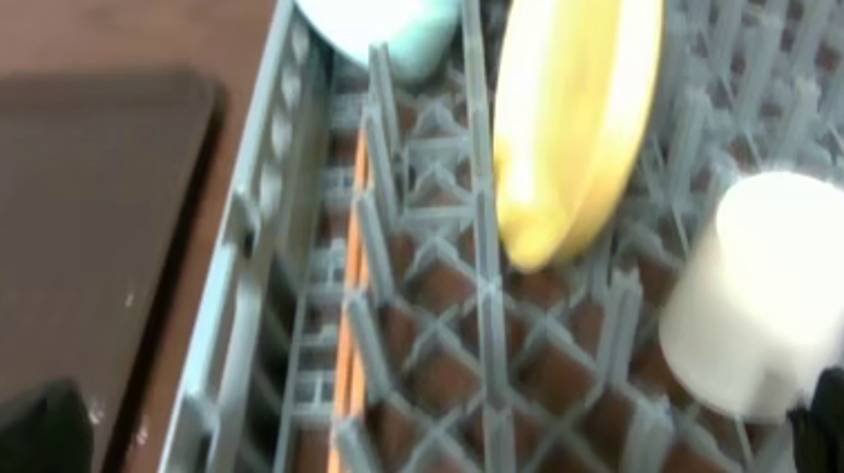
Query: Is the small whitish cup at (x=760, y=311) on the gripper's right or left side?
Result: right
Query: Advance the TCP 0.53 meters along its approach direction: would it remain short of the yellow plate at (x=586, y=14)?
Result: no
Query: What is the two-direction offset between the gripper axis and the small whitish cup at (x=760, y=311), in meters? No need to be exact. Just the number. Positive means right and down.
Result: 0.12, 0.09
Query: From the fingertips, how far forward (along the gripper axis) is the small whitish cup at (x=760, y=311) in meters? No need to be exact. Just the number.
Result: 0.15
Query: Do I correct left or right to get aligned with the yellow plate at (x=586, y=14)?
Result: right
